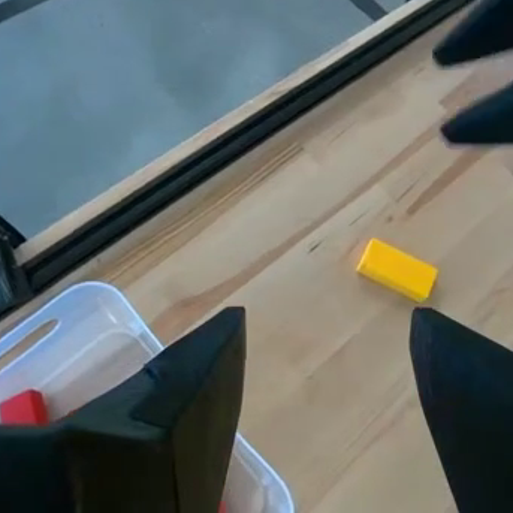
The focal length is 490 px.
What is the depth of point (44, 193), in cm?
136.5
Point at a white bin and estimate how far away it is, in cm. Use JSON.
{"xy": [97, 346], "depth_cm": 36.9}
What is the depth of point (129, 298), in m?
0.385
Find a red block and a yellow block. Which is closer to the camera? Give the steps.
Red block: pixel (24, 407), depth: about 32.7 cm
Yellow block: pixel (389, 266), depth: about 40.0 cm
Compare the depths: 32.7 < 40.0
Closer to the camera: red block
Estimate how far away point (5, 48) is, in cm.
154.1
